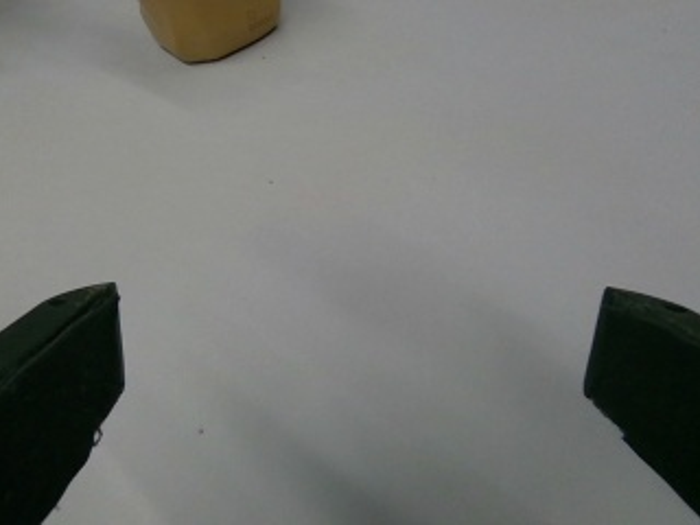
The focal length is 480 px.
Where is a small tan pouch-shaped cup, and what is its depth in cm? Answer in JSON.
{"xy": [202, 27], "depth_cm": 27.0}
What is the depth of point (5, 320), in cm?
18.7
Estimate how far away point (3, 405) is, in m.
0.06
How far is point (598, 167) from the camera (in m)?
0.19
